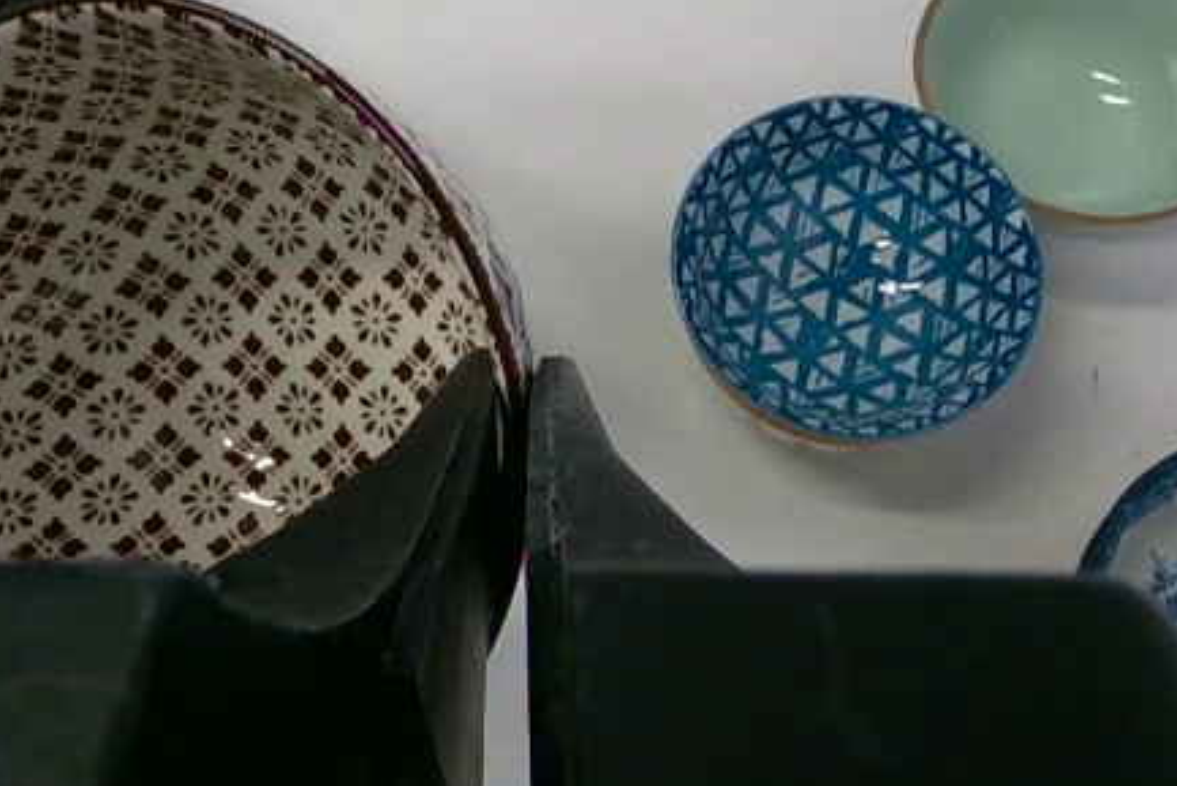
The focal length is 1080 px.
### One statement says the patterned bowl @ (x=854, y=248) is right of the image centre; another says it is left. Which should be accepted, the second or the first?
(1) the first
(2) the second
1

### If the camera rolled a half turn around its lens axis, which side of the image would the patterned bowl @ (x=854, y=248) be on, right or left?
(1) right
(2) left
2

